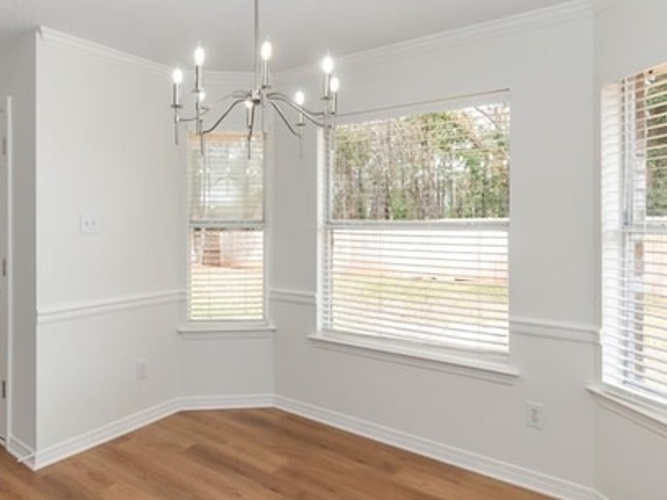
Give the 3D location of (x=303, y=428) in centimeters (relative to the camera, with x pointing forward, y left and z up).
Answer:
(344, 22, -120)

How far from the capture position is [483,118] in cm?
298

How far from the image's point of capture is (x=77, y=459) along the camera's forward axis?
282cm

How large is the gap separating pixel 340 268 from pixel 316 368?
28.3 inches

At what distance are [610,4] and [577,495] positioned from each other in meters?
2.36

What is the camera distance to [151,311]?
3.41m

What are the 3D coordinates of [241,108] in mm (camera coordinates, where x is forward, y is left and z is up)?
(3631, 678, 1028)

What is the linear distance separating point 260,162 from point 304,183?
0.40m

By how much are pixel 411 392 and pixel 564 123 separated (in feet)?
5.66

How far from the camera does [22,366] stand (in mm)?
2788

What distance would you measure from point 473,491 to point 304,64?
9.05ft

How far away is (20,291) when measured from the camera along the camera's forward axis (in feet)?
9.13

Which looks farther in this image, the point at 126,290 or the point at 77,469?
the point at 126,290

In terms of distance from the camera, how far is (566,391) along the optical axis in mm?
2767

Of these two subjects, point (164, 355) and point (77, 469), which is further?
point (164, 355)

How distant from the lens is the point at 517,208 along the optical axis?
2.87 metres

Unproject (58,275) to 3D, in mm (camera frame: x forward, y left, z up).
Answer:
(2790, 1606, -149)

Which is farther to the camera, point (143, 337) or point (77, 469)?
point (143, 337)

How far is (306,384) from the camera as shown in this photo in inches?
143

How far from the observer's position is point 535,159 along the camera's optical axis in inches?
111

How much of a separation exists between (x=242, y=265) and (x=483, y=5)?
222cm
